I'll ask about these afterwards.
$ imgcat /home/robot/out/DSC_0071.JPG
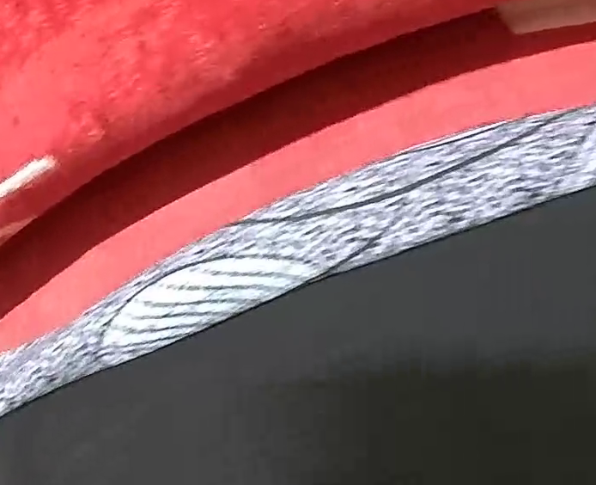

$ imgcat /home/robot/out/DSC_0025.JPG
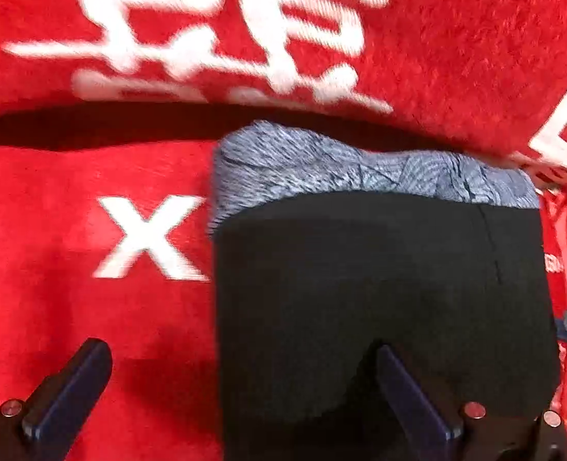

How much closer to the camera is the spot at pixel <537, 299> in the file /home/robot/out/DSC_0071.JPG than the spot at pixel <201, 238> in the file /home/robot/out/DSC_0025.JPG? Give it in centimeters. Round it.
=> 3 cm.
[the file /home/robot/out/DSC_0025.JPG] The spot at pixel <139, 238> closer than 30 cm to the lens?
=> Yep.
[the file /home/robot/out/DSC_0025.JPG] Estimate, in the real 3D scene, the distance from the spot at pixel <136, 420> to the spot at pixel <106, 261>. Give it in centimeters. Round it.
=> 9 cm.
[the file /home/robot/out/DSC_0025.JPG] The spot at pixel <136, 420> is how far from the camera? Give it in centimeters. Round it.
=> 14 cm.
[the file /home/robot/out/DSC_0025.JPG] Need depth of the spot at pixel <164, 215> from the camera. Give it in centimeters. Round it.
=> 17 cm.
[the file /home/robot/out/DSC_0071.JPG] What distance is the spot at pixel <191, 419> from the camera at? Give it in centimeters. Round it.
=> 16 cm.
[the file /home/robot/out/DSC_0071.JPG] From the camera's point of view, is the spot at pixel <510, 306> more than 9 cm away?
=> Yep.
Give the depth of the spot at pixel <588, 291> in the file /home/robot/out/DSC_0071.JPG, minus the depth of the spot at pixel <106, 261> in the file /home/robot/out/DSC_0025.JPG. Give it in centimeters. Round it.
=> -2 cm.
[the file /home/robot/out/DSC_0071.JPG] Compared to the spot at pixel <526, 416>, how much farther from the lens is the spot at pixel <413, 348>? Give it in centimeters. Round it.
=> 2 cm.
